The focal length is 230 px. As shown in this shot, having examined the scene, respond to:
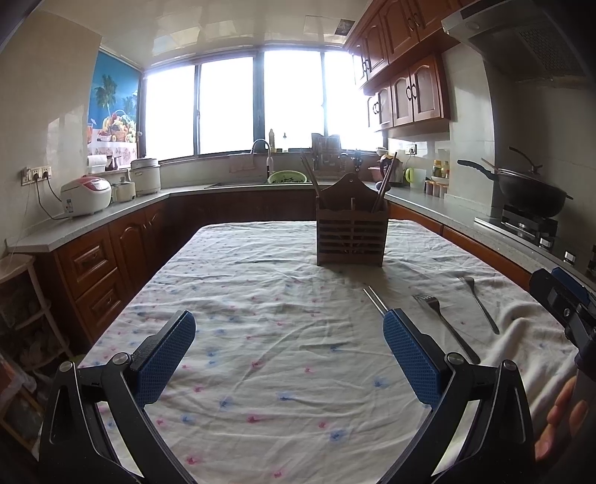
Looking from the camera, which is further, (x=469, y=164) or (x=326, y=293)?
(x=469, y=164)

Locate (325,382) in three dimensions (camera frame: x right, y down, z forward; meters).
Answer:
(0.039, 0.140, 0.201)

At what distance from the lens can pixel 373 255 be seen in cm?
45.1

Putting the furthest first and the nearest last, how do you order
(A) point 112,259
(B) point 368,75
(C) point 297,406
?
(B) point 368,75 > (A) point 112,259 > (C) point 297,406

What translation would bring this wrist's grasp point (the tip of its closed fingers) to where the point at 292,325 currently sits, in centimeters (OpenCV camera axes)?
(0.8, 7.3, 16.2)

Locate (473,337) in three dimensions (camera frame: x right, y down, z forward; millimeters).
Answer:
(256, 128, 218)

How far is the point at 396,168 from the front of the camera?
1555 millimetres

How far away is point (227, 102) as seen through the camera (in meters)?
1.983

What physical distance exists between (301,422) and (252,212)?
151.5 cm

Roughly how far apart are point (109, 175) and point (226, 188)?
3.448 feet

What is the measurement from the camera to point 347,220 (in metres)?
0.435

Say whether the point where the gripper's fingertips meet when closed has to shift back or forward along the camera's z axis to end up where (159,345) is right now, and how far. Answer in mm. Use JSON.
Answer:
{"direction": "back", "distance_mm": 60}

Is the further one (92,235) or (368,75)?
(368,75)

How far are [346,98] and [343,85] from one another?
0.504ft

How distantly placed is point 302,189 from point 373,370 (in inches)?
56.56

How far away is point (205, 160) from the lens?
6.554 feet

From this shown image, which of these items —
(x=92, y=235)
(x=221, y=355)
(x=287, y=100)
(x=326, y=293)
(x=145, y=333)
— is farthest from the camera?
(x=287, y=100)

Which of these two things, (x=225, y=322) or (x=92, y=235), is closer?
(x=225, y=322)

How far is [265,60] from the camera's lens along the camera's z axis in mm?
1830

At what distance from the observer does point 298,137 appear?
83.43 inches

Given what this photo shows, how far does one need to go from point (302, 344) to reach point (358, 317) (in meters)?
0.093

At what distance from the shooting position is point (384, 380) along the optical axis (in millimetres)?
193

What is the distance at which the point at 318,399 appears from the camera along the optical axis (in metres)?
0.182

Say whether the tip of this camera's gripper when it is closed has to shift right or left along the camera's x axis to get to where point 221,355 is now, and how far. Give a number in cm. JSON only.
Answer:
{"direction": "left", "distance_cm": 7.5}

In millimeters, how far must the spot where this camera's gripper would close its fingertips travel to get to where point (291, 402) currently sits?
124

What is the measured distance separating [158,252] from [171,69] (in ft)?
6.796

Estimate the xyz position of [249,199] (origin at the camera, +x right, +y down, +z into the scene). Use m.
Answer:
(-0.264, -0.311, 1.568)
